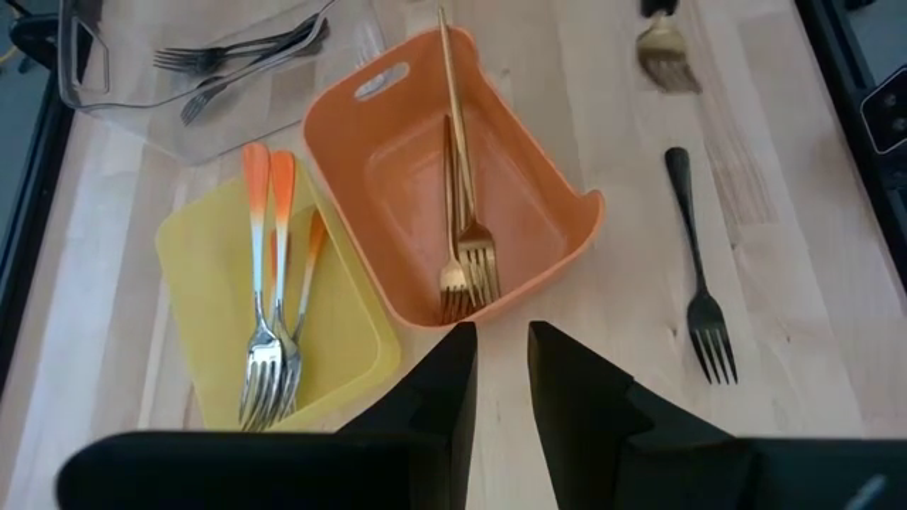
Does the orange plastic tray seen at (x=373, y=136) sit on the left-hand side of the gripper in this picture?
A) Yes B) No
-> A)
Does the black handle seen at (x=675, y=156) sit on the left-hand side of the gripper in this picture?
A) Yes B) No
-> B)
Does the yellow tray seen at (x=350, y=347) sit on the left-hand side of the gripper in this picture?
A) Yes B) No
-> A)
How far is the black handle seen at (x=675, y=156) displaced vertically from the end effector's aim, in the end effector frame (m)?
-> Up 0.010 m
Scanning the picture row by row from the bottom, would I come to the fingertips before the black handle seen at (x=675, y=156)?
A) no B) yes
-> B)
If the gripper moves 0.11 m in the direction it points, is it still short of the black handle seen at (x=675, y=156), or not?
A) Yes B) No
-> A)
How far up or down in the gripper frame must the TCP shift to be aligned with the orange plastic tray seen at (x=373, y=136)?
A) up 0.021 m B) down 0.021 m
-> A)
